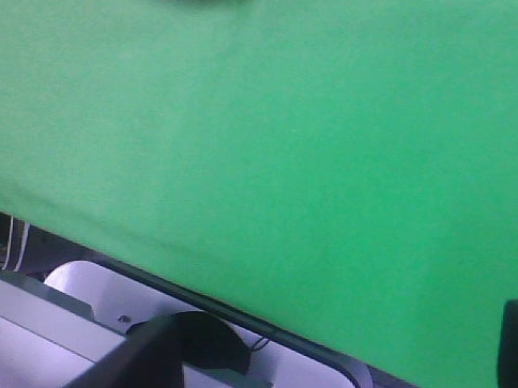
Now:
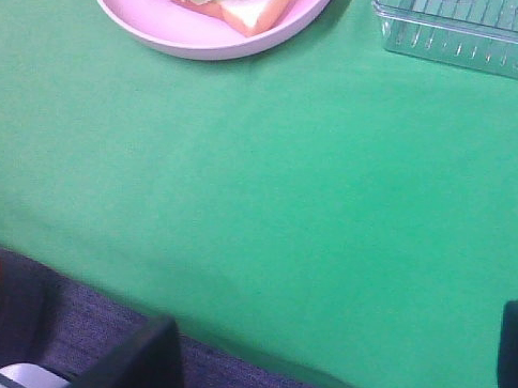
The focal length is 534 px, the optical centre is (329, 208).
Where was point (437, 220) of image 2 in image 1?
[470, 193]
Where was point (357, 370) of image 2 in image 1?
[385, 359]
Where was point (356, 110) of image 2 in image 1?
[373, 52]
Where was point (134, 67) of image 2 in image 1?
[105, 8]
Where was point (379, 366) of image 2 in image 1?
[407, 355]
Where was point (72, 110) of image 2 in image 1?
[47, 69]
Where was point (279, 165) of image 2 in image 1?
[287, 129]
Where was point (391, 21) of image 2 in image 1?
out of view
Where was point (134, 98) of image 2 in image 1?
[112, 50]
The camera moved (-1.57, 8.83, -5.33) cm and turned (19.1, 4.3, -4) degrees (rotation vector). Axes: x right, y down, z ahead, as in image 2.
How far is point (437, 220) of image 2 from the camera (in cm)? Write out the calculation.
In image 1: (470, 193)
Lens distortion: small
Corrected for the turn = (470, 193) rotated by (-19.1, -4.3, 4) degrees = (428, 384)
Shift in y = 384 − 220 = 164 px
Pixels from centre = 384 − 208 = 176 px
Depth = (focal length × move down − pixels from centre × move ahead) ÷ shift = (534 × 8.83 − 176 × (-5.33)) ÷ 164 = (4715.22 − (-938.08)) ÷ 164 = 5653.3 ÷ 164 = 34.5 cm
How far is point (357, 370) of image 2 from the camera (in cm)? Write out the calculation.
In image 1: (385, 359)
Lens distortion: small
Corrected for the turn = (385, 359) rotated by (-19.1, -4.3, 4) degrees = (331, 582)
Shift in y = 582 − 370 = 212 px
Pixels from centre = 582 − 208 = 374 px
Depth = (focal length × move down − pixels from centre × move ahead) ÷ shift = (534 × 8.83 − 374 × (-5.33)) ÷ 212 = (4715.22 − (-1993.42)) ÷ 212 = 6708.64 ÷ 212 = 31.6 cm
